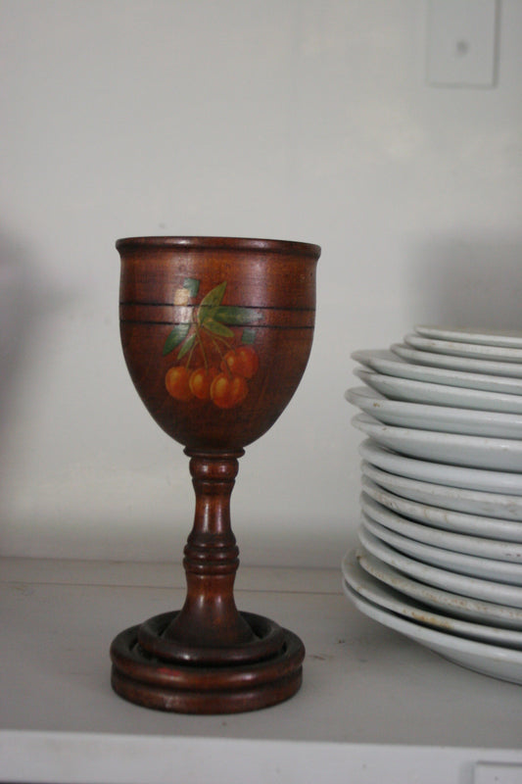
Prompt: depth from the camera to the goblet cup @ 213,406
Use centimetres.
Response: about 77 cm

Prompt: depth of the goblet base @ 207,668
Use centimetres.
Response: about 77 cm

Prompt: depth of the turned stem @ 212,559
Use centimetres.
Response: about 80 cm

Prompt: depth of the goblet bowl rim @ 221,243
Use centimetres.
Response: about 75 cm

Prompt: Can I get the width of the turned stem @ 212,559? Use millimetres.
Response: about 29 mm

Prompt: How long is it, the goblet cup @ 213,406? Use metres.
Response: about 0.25 m

